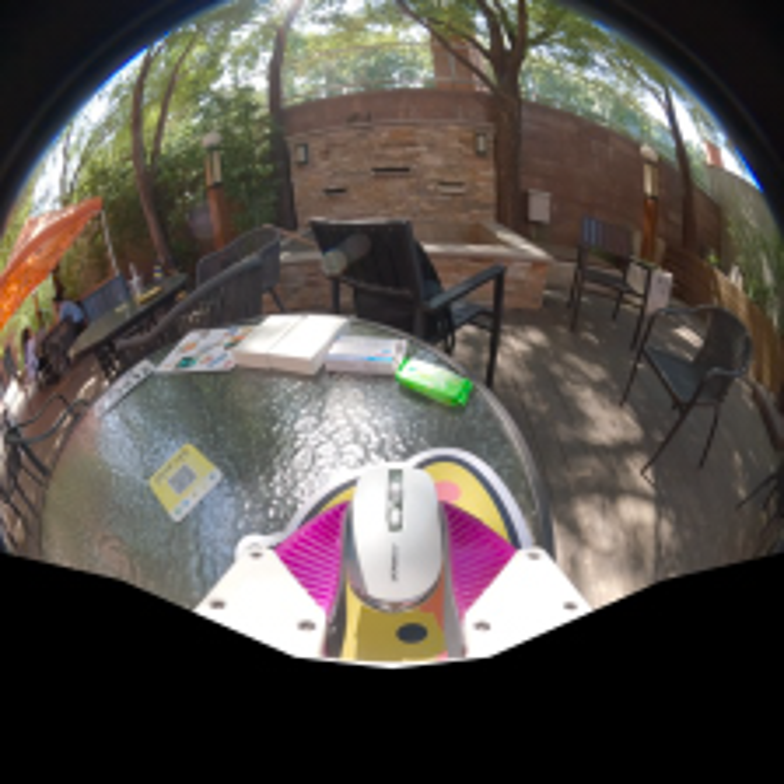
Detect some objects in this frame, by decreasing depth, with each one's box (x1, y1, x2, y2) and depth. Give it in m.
- black patio chair: [567, 217, 651, 346]; 1.813 m
- black patio chair: [196, 224, 284, 312]; 1.737 m
- black patio chair: [312, 220, 508, 388]; 0.873 m
- black patio chair: [116, 238, 280, 371]; 0.809 m
- white book: [234, 315, 346, 374]; 0.437 m
- white book: [326, 336, 406, 374]; 0.409 m
- green packet: [396, 357, 472, 406]; 0.361 m
- yellow QR code card: [150, 444, 220, 522]; 0.276 m
- colorful mouse pad: [294, 452, 532, 662]; 0.261 m

